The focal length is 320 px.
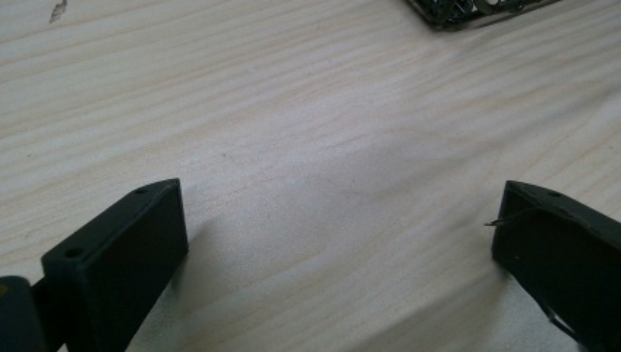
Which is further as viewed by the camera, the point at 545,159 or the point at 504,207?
the point at 545,159

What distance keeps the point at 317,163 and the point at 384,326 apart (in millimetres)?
55

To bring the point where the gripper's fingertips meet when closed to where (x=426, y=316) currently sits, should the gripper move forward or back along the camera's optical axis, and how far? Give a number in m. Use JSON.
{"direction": "back", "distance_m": 0.024}

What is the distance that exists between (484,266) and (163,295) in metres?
0.096

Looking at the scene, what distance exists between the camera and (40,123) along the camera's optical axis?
0.400 ft

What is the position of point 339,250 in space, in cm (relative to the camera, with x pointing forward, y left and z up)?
(9.9, -0.9, -2.3)

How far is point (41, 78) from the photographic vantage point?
0.132 metres

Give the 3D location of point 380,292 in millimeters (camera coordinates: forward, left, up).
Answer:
(93, -20, -34)

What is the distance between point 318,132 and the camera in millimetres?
118

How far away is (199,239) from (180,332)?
0.087ft

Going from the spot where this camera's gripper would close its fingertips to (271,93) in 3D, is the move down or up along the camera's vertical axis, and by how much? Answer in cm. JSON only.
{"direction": "up", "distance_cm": 4.0}

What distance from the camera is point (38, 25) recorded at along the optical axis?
5.78 inches

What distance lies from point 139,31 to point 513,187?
0.522 ft

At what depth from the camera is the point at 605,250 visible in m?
0.060

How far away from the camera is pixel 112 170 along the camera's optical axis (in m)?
0.112

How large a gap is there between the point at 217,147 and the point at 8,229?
7.2 cm

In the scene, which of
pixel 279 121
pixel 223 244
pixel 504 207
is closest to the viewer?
pixel 504 207

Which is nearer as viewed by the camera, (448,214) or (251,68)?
(448,214)

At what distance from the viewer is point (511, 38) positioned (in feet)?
0.450

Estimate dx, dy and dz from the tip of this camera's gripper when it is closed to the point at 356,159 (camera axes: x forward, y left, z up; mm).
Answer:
(-1, -7, 13)

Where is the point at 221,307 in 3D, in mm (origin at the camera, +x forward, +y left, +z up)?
(92, 26, -38)

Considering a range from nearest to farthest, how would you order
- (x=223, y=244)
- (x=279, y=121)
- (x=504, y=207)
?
1. (x=504, y=207)
2. (x=223, y=244)
3. (x=279, y=121)

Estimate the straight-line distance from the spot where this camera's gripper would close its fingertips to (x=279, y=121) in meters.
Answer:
0.036

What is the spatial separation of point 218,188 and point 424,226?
0.069 meters

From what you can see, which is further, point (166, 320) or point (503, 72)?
point (503, 72)

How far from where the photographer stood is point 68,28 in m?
0.146

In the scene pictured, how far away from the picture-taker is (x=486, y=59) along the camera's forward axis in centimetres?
13.2
